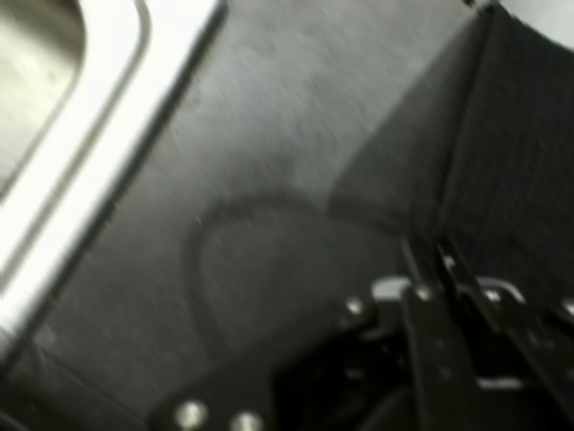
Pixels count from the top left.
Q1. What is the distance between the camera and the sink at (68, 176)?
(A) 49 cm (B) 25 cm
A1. (B) 25 cm

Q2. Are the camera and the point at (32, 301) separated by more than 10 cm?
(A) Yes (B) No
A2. (A) Yes

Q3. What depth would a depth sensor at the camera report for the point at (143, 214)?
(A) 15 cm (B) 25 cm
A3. (B) 25 cm

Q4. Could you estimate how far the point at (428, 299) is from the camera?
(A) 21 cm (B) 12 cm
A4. (B) 12 cm

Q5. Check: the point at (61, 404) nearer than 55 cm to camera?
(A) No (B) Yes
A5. (B) Yes

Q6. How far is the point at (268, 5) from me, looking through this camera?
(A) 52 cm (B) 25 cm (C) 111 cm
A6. (B) 25 cm

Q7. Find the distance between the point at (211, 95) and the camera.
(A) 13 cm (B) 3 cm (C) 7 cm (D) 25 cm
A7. (D) 25 cm

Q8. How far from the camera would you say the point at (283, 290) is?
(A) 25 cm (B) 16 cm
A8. (A) 25 cm

